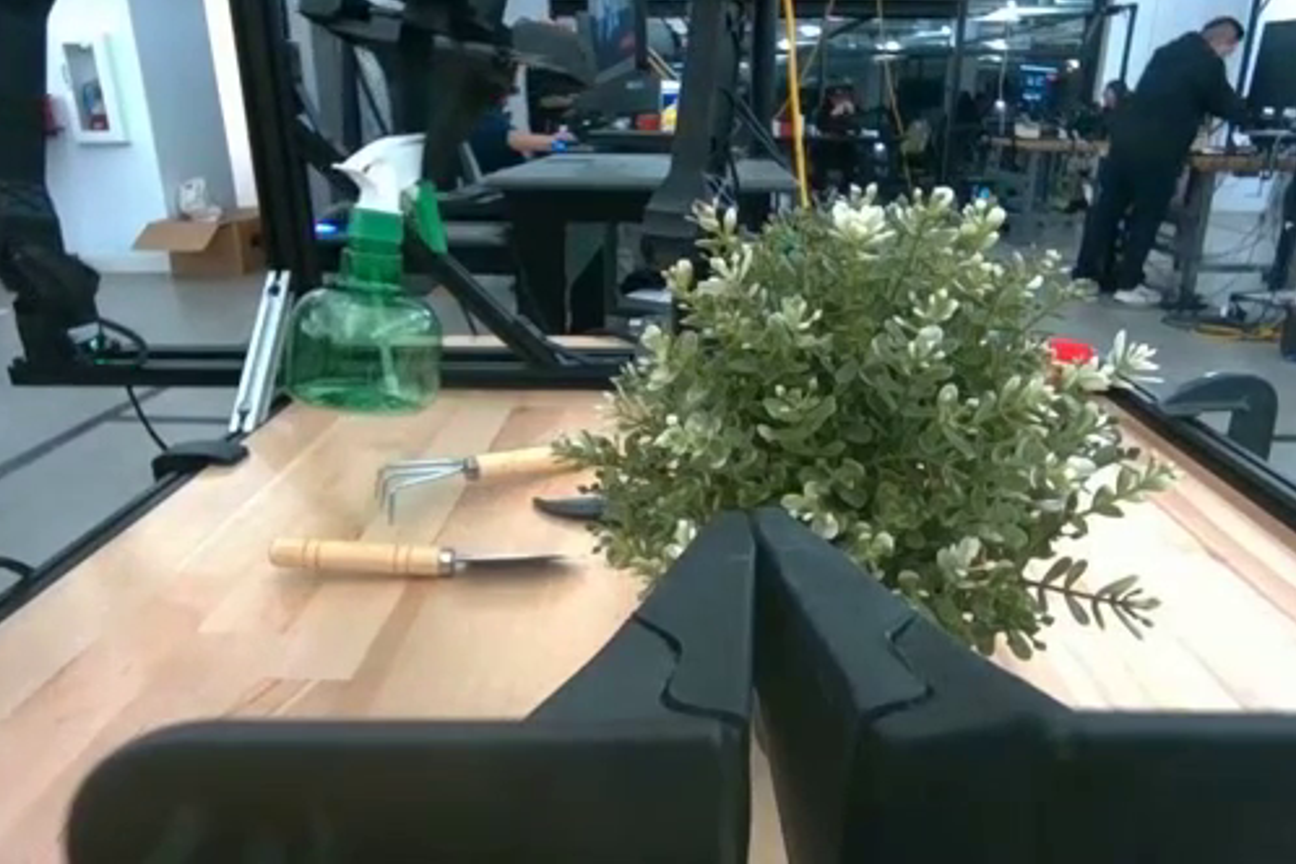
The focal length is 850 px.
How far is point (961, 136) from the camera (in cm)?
522.7
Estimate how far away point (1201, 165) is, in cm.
425.8
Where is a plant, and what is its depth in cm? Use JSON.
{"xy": [852, 394], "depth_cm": 24.5}
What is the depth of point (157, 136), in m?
5.359
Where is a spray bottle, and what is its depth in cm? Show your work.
Pixel: (368, 342)
Endpoints: (363, 149), (363, 409)
Apparent size = 409 − 149 = 260 px
True size ≈ 14.5 cm
Distance = focal length × true size / apparent size = 850 × 14.5 / 260 = 47.4 cm
